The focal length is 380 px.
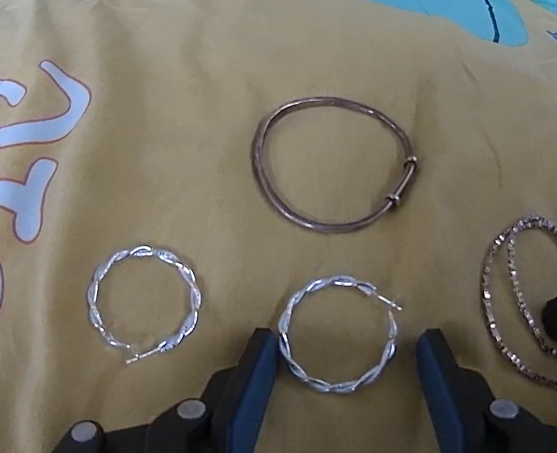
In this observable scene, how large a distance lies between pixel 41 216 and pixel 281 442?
116 mm

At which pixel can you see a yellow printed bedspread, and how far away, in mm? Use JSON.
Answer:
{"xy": [170, 103], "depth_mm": 162}

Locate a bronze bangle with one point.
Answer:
[332, 164]

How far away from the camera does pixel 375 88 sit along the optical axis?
0.574 feet

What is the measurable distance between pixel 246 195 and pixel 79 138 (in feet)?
0.268

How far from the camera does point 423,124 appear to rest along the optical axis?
0.163 metres

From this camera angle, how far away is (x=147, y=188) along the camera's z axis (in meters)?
0.137

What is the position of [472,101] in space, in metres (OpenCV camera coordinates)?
(0.103, -0.070, 0.176)

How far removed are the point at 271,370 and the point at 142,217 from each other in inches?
2.76

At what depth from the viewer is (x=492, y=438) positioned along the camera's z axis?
62 millimetres

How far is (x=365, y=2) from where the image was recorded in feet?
0.747

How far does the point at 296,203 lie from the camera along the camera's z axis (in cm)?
13.7

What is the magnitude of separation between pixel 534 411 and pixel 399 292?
0.215 ft

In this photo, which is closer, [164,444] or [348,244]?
[164,444]

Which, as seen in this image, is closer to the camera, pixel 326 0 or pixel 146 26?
pixel 146 26

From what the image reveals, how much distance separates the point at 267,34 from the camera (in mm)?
195

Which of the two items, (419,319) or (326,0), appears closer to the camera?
(419,319)

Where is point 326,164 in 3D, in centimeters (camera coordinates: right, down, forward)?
(1.9, -2.5, 14.8)

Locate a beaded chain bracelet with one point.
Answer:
(534,305)

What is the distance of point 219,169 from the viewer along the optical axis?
14.4 cm
